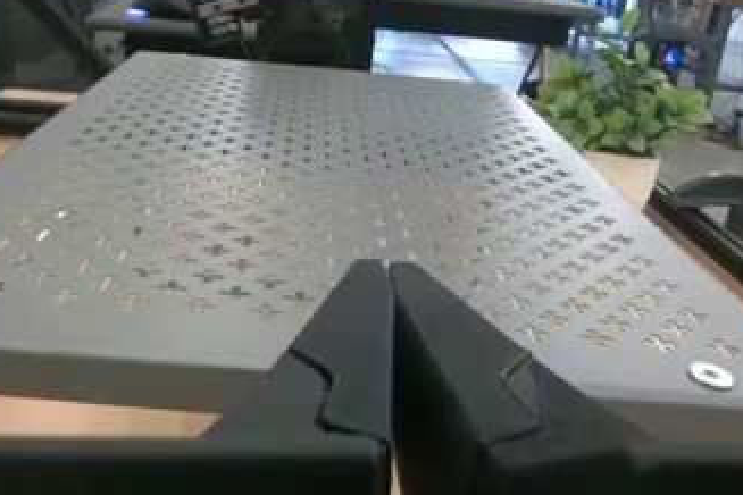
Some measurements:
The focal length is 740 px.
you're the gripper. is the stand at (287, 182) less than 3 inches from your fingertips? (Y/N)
N.
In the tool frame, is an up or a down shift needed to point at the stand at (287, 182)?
Down.
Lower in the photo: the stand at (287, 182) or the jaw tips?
The jaw tips.
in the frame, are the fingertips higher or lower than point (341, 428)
Higher.
